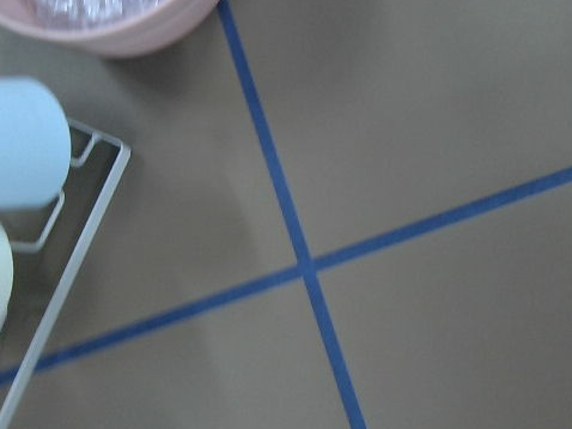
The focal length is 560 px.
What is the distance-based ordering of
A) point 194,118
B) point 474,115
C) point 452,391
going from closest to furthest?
point 452,391 < point 474,115 < point 194,118

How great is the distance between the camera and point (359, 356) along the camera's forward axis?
37.3 cm

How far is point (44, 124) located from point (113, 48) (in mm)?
79

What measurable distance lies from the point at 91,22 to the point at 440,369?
0.328m

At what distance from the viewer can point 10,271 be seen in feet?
1.071

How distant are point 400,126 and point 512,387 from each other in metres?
0.190

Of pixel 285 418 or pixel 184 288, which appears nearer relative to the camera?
pixel 285 418

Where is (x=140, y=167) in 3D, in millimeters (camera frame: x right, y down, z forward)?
(-108, -35, 421)

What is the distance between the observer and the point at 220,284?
1.303ft

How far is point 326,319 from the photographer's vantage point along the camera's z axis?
1.251 ft

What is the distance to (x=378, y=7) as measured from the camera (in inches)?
16.14

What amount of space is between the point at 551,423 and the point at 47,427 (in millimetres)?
338

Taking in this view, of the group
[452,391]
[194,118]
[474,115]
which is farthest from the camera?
[194,118]

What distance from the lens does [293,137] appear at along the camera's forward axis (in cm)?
40.6

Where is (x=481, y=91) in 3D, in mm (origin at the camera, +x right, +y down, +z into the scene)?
(139, -87, 388)

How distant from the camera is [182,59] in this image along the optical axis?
43.0 centimetres

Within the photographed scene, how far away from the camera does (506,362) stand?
0.357 meters

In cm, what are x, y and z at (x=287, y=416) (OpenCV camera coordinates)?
(0.1, 13.4, 37.5)

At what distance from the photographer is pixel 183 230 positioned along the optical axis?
16.06 inches

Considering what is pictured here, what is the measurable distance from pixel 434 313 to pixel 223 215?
16.3cm

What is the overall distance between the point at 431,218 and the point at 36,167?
0.249 metres

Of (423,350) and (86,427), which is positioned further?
(86,427)

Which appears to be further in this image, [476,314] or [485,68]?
[485,68]
